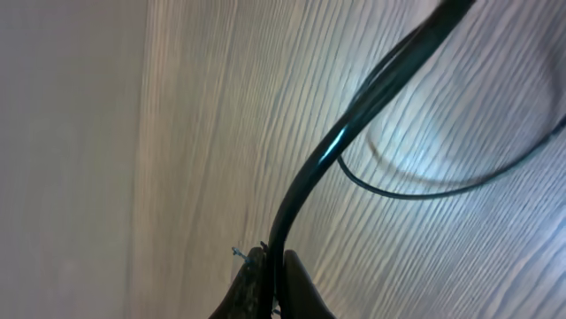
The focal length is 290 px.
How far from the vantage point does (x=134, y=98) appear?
0.474 metres

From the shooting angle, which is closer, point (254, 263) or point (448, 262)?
point (254, 263)

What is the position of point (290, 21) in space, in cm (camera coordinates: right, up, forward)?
(1.1, 14.9, 31.3)

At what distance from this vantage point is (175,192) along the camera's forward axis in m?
0.480

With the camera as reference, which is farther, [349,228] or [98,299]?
[98,299]

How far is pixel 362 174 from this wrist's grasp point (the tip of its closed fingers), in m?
0.231

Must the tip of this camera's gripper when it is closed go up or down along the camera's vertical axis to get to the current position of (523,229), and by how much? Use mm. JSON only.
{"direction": "down", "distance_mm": 26}

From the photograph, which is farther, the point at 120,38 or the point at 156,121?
the point at 156,121

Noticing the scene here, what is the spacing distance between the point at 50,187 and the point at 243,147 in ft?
0.992

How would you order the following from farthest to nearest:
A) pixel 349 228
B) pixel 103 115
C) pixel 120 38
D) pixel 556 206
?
pixel 103 115
pixel 120 38
pixel 349 228
pixel 556 206

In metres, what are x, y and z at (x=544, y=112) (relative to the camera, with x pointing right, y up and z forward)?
(0.205, 0.035, 0.221)

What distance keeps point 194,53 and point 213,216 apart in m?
0.240

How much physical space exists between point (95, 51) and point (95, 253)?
0.372 metres

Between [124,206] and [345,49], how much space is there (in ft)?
1.614

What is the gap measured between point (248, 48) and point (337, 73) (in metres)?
0.118

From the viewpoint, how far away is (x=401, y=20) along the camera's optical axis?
25.8 cm

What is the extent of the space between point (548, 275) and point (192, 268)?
47.2 centimetres

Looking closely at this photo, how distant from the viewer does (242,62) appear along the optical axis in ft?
1.166

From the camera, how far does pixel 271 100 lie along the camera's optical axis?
0.347 metres

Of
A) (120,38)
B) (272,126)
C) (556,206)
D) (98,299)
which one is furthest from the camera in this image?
(98,299)

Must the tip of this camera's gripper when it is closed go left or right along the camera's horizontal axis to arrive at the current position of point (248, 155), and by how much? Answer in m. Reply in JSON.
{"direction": "left", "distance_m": 0.042}

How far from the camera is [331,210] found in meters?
0.336

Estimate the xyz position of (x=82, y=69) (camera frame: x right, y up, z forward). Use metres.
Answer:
(-0.275, 0.123, 0.395)

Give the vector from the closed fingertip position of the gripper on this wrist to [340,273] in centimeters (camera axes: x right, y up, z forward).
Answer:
(7.3, -10.5, 25.3)

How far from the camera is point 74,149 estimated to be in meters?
0.430

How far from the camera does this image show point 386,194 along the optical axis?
0.980ft

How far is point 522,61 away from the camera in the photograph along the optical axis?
0.222 meters
